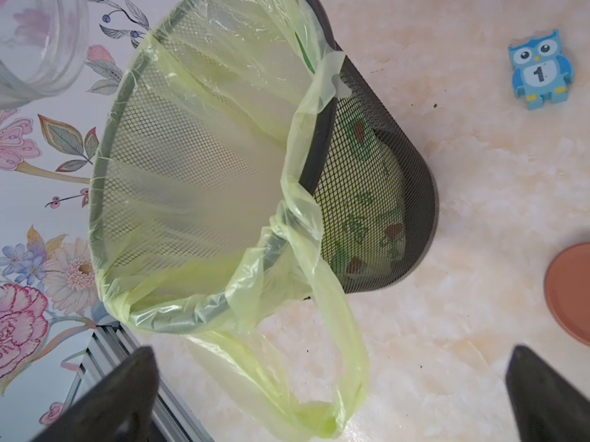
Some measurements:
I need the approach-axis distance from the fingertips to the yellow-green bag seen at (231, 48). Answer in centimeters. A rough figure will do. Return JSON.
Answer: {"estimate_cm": 25}
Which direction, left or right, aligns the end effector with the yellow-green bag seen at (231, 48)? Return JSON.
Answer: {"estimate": "left"}
